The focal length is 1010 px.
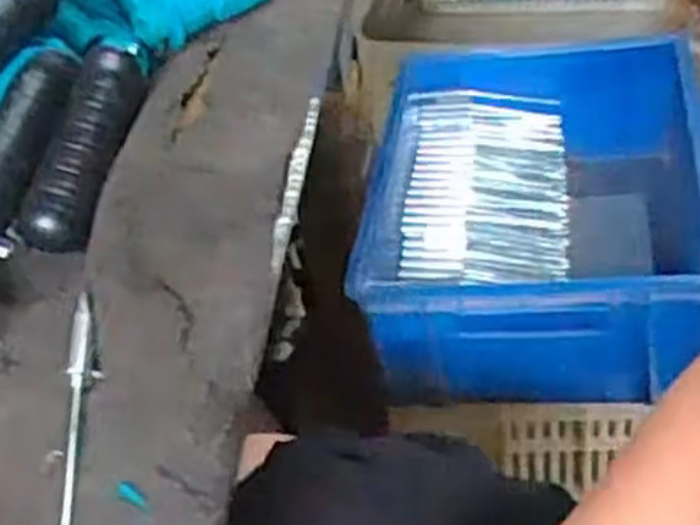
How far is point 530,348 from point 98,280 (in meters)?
0.36

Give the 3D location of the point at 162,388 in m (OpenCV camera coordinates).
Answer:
(-0.074, 0.050, 0.411)

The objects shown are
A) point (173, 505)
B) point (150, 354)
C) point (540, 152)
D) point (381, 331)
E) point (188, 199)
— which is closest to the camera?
point (173, 505)

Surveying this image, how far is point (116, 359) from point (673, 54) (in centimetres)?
67.2

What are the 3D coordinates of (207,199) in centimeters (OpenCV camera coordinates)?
(-6.6, -3.0, 47.1)

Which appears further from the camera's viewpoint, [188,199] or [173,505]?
[188,199]

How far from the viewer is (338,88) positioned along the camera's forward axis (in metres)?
0.78

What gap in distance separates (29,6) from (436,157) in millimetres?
479

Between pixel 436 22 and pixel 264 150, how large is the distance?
146.7 centimetres

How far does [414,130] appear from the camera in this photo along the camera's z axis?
937 mm

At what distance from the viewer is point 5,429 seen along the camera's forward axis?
41.7cm

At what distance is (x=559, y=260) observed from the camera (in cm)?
86.7

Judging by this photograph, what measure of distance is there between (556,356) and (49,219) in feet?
1.29

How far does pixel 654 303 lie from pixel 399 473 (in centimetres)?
26.0

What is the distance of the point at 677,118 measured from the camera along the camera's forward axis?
3.135 feet

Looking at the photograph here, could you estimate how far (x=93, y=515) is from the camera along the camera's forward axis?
15.01 inches

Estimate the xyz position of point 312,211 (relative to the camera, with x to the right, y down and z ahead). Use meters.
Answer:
(-0.032, -0.044, 0.860)

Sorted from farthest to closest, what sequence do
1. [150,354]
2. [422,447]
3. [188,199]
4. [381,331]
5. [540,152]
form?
[540,152] > [381,331] > [422,447] > [188,199] > [150,354]

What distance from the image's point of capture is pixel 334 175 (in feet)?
2.73

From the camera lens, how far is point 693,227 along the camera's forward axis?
92.2 cm

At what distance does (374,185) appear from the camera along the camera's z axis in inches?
33.75

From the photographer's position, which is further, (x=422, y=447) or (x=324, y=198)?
(x=324, y=198)

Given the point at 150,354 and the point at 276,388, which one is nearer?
the point at 150,354
